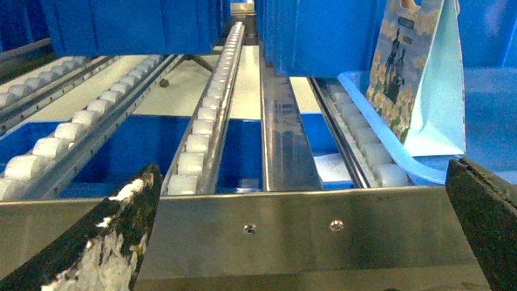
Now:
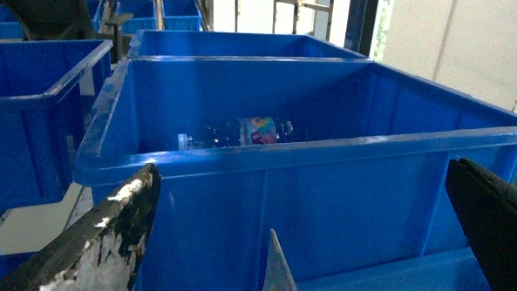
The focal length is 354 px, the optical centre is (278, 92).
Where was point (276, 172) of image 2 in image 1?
out of view
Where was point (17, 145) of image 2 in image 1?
[187, 2]
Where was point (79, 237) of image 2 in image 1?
on the gripper
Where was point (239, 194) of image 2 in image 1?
out of view
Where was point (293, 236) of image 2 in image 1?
hidden
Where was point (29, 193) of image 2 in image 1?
[191, 43]
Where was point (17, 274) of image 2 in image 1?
on the gripper
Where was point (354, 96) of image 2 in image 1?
out of view
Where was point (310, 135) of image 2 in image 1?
hidden
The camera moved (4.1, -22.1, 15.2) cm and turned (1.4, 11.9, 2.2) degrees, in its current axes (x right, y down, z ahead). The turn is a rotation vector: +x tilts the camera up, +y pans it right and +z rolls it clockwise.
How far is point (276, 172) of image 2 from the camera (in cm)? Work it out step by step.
In image 1: out of view, so can't triangulate
Depth by eye ≈ 28.9 cm
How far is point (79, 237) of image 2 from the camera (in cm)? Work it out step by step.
In image 1: it moves with the camera, so can't triangulate
Depth by eye ≈ 7.0 cm
